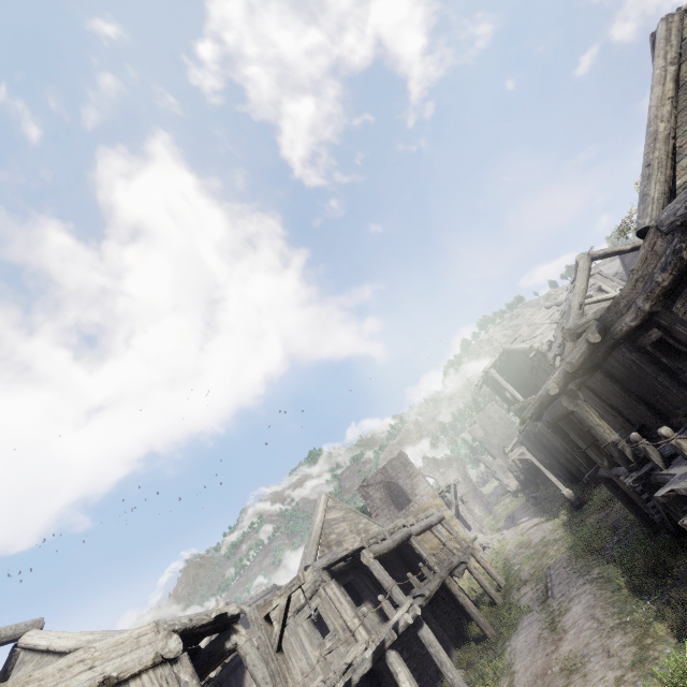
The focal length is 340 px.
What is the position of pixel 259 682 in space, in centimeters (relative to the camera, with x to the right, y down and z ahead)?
(-211, 849, 861)

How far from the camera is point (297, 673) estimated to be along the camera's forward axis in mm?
12852

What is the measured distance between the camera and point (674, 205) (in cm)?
543

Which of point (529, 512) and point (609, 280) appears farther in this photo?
point (529, 512)

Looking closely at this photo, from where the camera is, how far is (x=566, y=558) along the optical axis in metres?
15.2

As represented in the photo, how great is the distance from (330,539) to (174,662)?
9698mm

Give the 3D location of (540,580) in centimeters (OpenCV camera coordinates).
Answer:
(880, 1057, 1534)

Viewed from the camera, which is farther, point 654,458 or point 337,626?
point 337,626

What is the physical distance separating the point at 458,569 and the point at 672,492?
14.1 meters

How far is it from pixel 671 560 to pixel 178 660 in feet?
39.0

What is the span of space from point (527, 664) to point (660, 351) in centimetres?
888

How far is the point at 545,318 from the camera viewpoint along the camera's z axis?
25.4 m

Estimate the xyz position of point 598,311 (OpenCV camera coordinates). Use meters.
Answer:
(7.87, -0.98, 10.61)

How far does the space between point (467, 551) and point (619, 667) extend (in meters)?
13.9

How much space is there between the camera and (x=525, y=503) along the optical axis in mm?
37406

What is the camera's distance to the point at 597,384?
12.5 meters

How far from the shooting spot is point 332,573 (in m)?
14.0

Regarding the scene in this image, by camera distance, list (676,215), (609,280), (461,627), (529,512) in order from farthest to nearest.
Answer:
(529,512) → (609,280) → (461,627) → (676,215)

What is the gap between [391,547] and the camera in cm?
1448

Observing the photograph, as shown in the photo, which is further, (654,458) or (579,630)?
(579,630)

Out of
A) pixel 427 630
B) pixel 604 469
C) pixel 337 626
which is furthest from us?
pixel 337 626

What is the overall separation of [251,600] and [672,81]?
41.4 metres

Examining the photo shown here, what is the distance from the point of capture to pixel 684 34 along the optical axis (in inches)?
275
